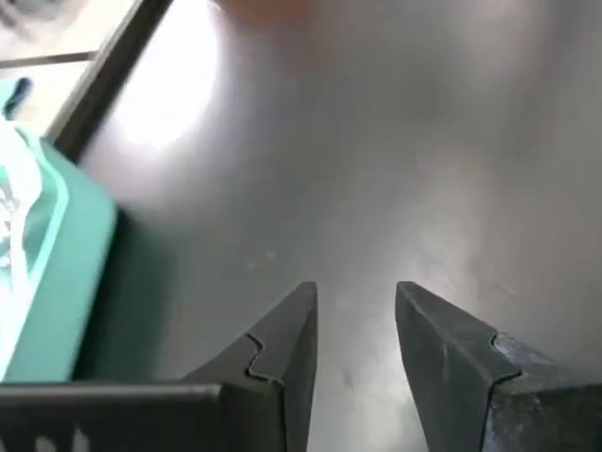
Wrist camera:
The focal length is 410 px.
The distance from the camera to the spot at pixel (546,299) is 170 mm.
The distance from the camera to the spot at pixel (267,239) is 248 mm.
The distance from the camera to the spot at pixel (395,64) is 266 mm.
The distance from the camera to the spot at pixel (311,263) is 228 mm.
The distance from the camera to the spot at pixel (49,349) is 256 mm.
The distance from the camera to the spot at pixel (83,88) is 402 mm.
The spot at pixel (139,339) lies at roughly 257 mm from the camera.
The spot at pixel (311,263) and the spot at pixel (49,349) are 173 mm apart.
